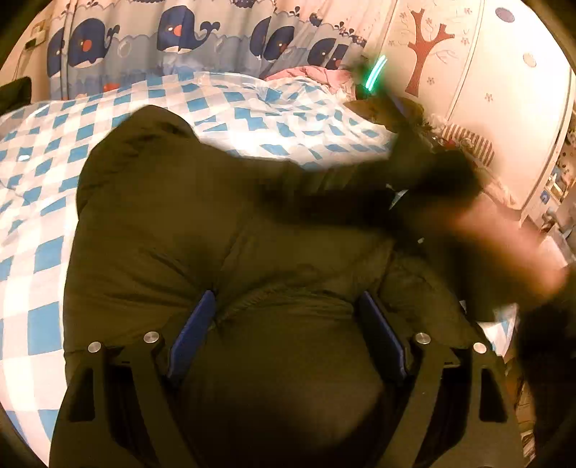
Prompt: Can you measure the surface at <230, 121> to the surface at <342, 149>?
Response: Around 31.1 cm, point to point.

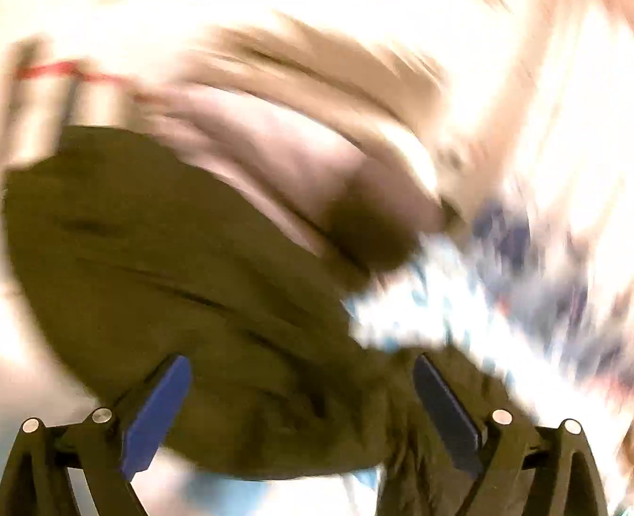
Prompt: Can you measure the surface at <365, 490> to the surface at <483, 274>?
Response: Around 99.7 cm, point to point.

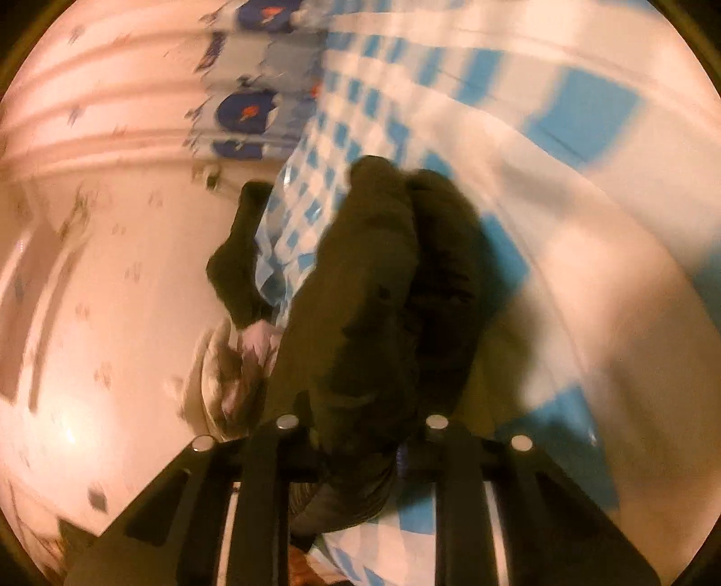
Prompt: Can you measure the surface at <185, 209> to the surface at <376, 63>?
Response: Around 122.5 cm, point to point.

